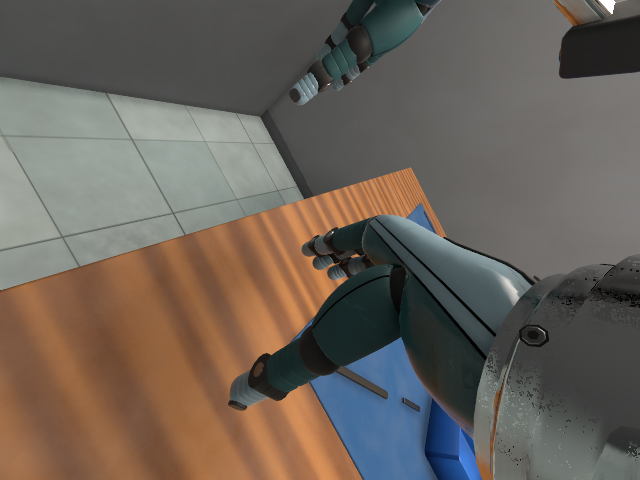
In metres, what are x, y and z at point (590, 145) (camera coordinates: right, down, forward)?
(1.025, -0.358, 0.928)

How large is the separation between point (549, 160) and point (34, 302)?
1434 millimetres

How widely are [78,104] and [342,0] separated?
3.723 ft

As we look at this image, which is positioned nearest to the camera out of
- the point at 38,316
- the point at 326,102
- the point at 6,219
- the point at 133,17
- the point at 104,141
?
the point at 38,316

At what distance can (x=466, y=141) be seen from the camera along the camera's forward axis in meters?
1.115

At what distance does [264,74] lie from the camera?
1273mm

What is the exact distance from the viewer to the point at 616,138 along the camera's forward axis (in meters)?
0.891

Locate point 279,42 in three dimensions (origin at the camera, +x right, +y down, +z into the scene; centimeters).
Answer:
(-18.7, -91.0, 112.8)

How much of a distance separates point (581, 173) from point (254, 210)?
140.9cm

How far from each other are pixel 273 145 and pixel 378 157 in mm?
710

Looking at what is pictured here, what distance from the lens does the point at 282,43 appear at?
3.747ft

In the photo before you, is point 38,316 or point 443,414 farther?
point 443,414

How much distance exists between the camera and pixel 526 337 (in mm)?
42

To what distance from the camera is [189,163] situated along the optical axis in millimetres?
1094

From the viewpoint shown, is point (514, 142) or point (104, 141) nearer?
point (104, 141)

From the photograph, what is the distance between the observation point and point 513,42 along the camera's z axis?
3.109 ft

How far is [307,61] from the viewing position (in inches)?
53.02

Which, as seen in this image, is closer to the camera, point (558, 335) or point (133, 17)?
point (558, 335)

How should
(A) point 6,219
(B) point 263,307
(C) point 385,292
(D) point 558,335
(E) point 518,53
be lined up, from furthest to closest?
(E) point 518,53 → (A) point 6,219 → (B) point 263,307 → (C) point 385,292 → (D) point 558,335

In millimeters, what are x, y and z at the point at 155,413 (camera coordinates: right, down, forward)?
(-98, 103, 146)

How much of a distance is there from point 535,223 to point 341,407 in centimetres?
127.0

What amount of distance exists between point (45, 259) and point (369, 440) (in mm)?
896

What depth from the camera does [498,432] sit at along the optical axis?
41 mm
